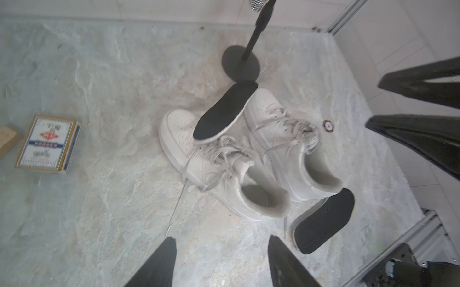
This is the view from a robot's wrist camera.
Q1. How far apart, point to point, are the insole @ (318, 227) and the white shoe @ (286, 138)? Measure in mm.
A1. About 227 millimeters, straight-line.

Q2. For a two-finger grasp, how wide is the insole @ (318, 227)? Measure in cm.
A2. Something like 7.0 centimeters.

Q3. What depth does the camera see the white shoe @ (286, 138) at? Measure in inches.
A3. About 13.0 inches.

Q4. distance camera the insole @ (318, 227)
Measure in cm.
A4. It's about 38.5 centimeters away.

